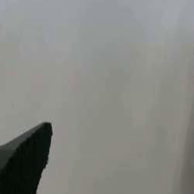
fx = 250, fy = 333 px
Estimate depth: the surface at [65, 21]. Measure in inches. Its depth is about 17.3in.
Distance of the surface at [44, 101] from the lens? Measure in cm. 48.1cm, roughly.
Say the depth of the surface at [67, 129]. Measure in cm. Depth: 48.9cm.
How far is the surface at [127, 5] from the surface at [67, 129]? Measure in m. Best guess: 0.200m.
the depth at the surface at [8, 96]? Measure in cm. It's 48.6cm away.
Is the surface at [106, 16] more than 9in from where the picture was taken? Yes
